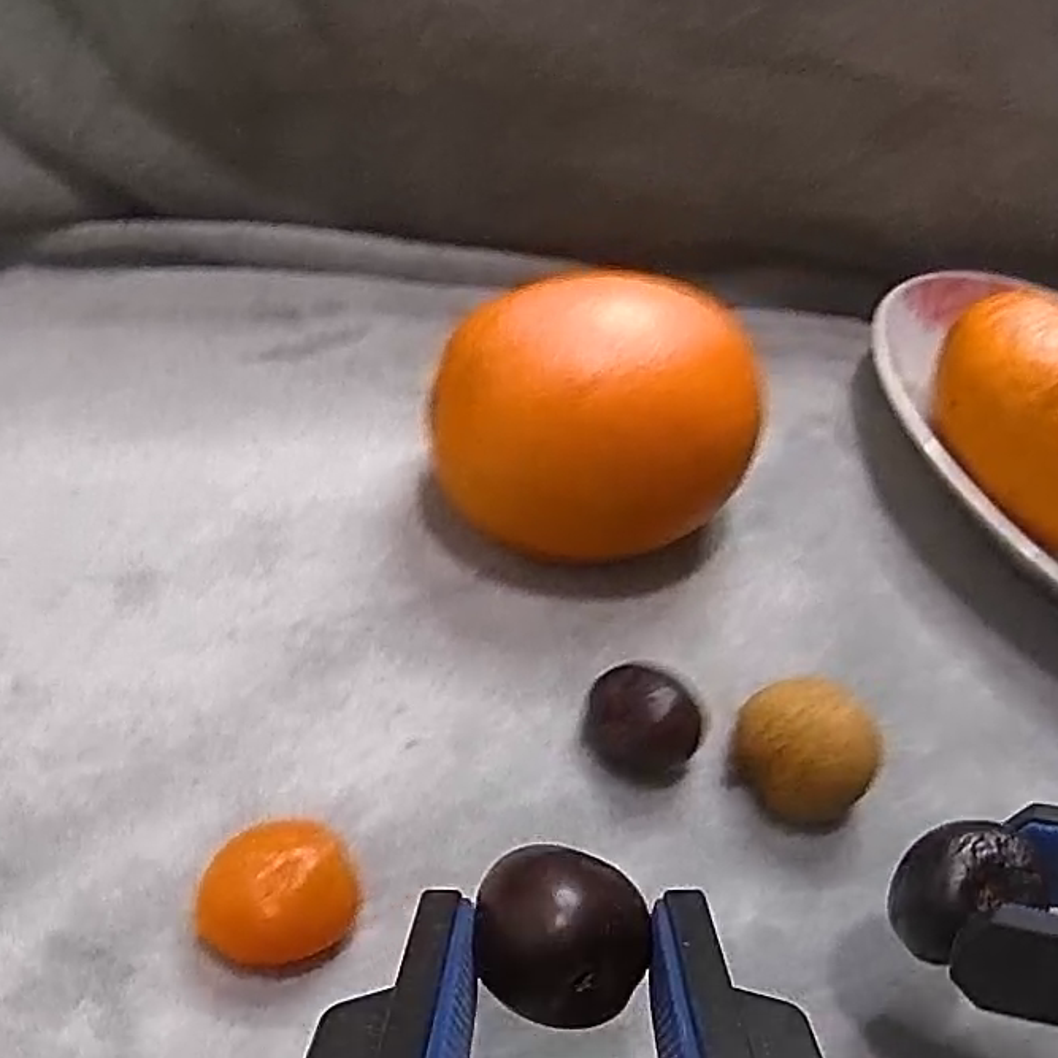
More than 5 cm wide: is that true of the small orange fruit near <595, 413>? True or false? True
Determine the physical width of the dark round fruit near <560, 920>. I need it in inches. Around 0.8 in across.
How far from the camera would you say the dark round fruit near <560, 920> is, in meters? Somewhere near 0.112 m.
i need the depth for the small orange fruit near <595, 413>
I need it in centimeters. Around 18.5 cm.
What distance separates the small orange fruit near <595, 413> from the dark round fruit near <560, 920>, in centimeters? My estimate is 10.8 cm.
